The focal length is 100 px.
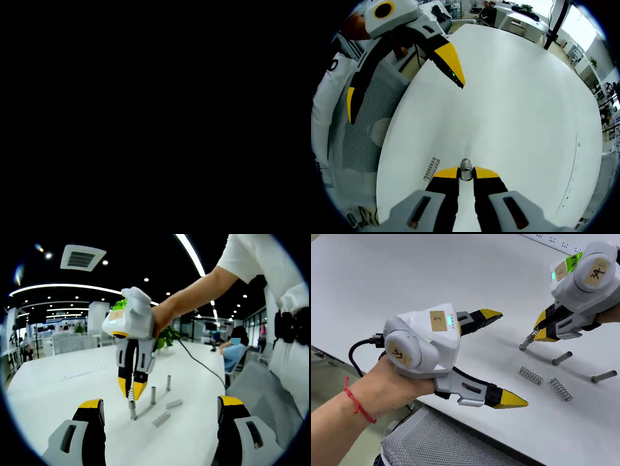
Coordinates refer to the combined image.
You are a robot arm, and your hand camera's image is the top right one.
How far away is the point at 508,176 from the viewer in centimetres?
17.5

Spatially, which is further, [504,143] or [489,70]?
[489,70]

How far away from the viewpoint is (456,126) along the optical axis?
0.677 ft

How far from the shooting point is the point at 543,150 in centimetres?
18.9

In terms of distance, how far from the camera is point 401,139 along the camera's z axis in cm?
19.6

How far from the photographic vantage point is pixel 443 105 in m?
0.221

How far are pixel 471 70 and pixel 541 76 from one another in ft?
0.805

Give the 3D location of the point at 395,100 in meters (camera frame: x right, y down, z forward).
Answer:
(-0.200, -0.055, 0.231)

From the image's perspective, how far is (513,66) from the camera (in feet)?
0.860

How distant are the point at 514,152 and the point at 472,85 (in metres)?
0.181

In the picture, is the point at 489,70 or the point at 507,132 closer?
the point at 507,132

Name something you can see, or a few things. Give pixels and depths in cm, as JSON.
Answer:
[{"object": "spring", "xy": [466, 168], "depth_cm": 11.0}]

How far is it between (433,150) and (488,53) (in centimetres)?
32.2

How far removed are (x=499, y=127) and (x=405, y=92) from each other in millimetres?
252

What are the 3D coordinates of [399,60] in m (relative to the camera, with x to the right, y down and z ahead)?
(-1.044, -0.919, 1.102)

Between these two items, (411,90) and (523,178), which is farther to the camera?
(411,90)

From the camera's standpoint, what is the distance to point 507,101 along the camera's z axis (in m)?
0.225

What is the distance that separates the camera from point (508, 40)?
31.7 centimetres
